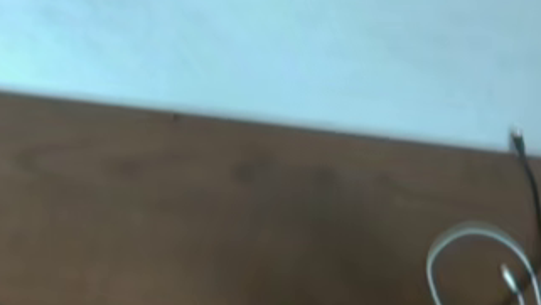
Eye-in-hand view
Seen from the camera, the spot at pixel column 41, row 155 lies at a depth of 60.7 centimetres.
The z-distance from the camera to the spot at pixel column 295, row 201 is 60.7 centimetres.
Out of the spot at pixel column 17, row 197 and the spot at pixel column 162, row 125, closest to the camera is the spot at pixel column 17, row 197.
